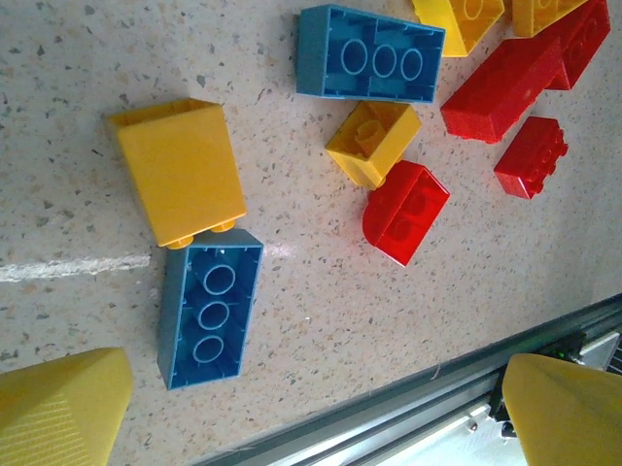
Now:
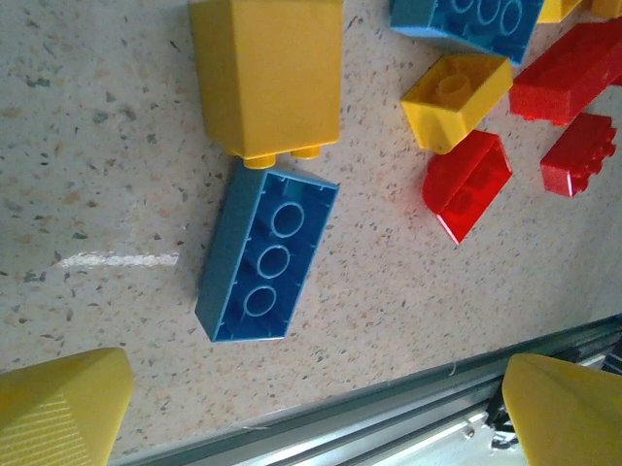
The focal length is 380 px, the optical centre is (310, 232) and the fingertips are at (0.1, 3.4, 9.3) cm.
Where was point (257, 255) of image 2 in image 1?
[197, 313]
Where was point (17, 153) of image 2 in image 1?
out of view
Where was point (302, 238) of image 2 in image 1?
[239, 291]
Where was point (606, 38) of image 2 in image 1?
[526, 57]
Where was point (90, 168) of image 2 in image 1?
[41, 262]
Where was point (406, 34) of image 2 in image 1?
[312, 97]
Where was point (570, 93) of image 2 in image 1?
[491, 116]
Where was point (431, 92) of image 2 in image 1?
[350, 139]
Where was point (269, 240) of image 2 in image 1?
[205, 299]
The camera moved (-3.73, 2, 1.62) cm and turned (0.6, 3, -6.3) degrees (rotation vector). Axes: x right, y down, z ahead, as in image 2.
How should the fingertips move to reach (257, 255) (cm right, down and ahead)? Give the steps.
In image 1: (197, 313)
Lens distortion: small
Corrected for the turn = (197, 313) rotated by (-0.6, -3, 6.3) degrees = (166, 304)
Disparity in x = 166 − 257 = -91 px
Pixels from centre = 166 − 310 = -144 px
Depth = (focal length × move right − pixels from centre × move ahead) / disparity = (380 × (-3.73) − (-144) × 1.62) / (-91) = (-1417.4 − (-233.28)) / (-91) = -1184.12 / (-91) = 13.0 cm
Right of the camera = (x − centre x) × depth / focal length = (257 − 310) × 13.0 / 380 = -1.8 cm
Down from the camera = (y − centre y) × depth / focal length = (255 − 232) × 13.0 / 380 = 0.8 cm
Offset = (right, down, depth) − fingertips = (-1.8, 0.8, 13.0) − (0.1, 3.4, 9.3) = (-1.9, -2.6, 3.7) cm
Between the fingers? no
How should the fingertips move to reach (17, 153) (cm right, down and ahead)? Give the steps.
In image 1: out of view, so can't triangulate
Depth ≈ 9.9 cm
Right of the camera = (x − centre x) × depth / focal length = (17 − 310) × 9.9 / 380 = -7.6 cm
Down from the camera = (y − centre y) × depth / focal length = (153 − 232) × 9.9 / 380 = -2.1 cm
Offset = (right, down, depth) − fingertips = (-7.6, -2.1, 9.9) − (0.1, 3.4, 9.3) = (-7.7, -5.5, 0.6) cm
Between the fingers? no
